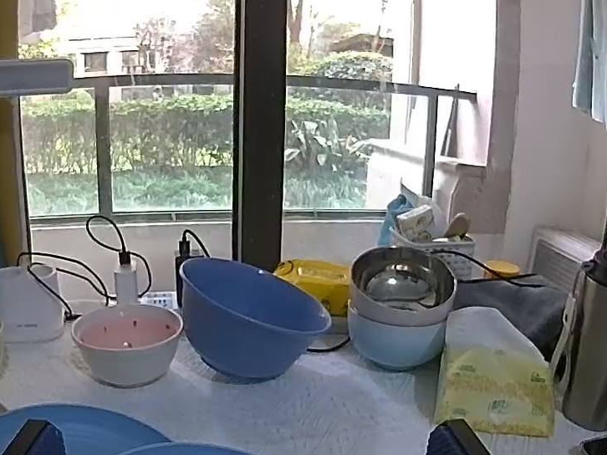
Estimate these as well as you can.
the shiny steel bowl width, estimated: 12 centimeters
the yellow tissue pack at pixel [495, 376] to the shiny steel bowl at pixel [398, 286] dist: 16 centimeters
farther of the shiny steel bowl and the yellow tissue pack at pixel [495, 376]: the shiny steel bowl
